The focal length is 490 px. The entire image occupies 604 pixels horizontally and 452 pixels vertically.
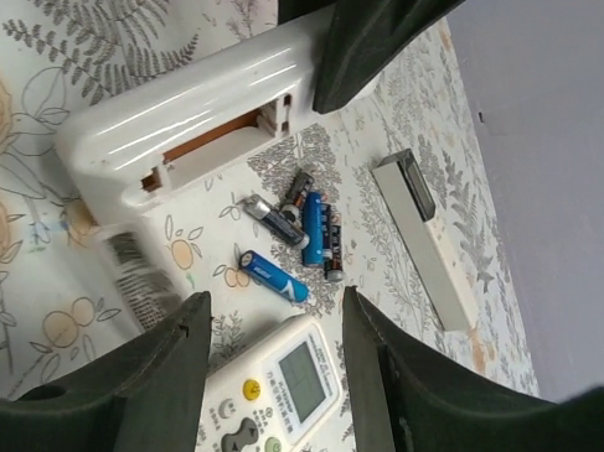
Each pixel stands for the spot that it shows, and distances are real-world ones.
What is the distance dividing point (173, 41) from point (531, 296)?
555 mm

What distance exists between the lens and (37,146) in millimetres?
166

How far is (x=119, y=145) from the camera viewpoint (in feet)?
0.456

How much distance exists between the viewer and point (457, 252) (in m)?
0.474

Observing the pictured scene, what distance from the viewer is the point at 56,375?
0.152 m

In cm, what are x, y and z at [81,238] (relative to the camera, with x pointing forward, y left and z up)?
(17.0, 7.9, -0.4)

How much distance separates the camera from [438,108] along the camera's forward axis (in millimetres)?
532

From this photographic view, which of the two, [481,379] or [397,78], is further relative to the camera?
[397,78]

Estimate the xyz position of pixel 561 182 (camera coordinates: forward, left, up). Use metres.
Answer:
(0.602, -0.313, 0.052)

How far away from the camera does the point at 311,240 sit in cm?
27.1

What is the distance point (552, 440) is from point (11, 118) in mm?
177

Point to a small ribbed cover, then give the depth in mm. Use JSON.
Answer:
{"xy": [138, 285], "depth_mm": 171}

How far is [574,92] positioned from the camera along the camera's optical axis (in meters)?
0.592

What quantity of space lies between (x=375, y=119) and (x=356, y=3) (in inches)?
9.83

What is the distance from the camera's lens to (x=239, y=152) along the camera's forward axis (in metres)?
0.179

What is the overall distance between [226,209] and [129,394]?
6.57 inches

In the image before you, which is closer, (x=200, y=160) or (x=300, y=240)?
(x=200, y=160)

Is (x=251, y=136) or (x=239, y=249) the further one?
(x=239, y=249)
